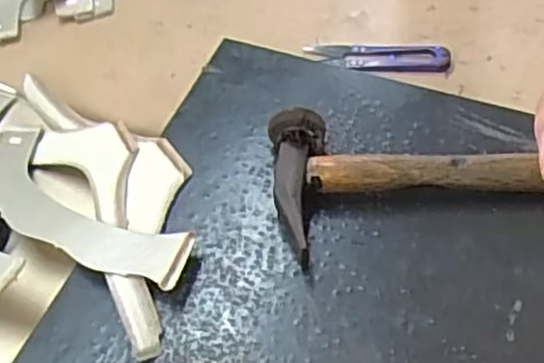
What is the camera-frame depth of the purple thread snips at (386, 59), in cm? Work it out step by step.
Edges: (305, 55), (451, 57)
Physical span parallel to the image plane ~ 10.4 cm
Span in pixels = sqrt((451 - 305)**2 + (57 - 55)**2) = 146 px
Focal length ~ 710 px
Distance from the camera = focal length * physical span / span in pixels = 710 * 10.4 / 146 = 50.6 cm
